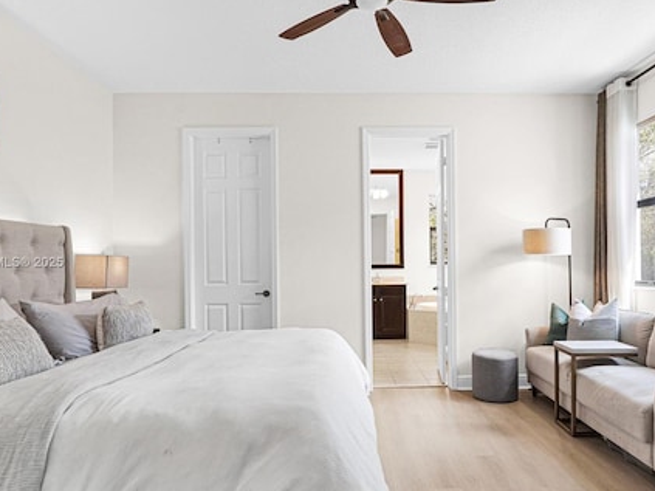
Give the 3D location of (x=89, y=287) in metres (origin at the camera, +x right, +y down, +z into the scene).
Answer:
(-1.67, 0.30, 3.56)

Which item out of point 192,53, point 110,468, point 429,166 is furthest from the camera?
point 429,166

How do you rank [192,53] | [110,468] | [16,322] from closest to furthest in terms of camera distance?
[110,468] → [16,322] → [192,53]

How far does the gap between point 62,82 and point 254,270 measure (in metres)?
2.06

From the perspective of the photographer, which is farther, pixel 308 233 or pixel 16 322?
pixel 308 233

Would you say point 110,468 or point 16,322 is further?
point 16,322

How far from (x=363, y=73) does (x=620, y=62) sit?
2.01m

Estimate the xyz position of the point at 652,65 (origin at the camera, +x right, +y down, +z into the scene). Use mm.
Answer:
(2517, -1387, 3671)

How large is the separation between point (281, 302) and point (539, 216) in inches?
98.7

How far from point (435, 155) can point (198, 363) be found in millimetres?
5219

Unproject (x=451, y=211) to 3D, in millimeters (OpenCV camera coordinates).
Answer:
(1143, -309, 4434)

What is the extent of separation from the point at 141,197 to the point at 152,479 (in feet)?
11.6

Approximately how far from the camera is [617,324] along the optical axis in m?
3.56

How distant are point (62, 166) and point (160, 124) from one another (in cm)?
106

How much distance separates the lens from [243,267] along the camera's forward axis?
15.0ft

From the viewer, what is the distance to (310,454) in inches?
52.8

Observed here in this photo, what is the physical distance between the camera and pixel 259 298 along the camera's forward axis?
4.54m

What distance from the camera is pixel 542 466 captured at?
2.62m

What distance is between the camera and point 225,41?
11.4 ft

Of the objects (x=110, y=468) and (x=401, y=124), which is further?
(x=401, y=124)

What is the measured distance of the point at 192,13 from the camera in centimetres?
309

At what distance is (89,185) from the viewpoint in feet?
13.3

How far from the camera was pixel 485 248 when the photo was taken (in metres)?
4.41
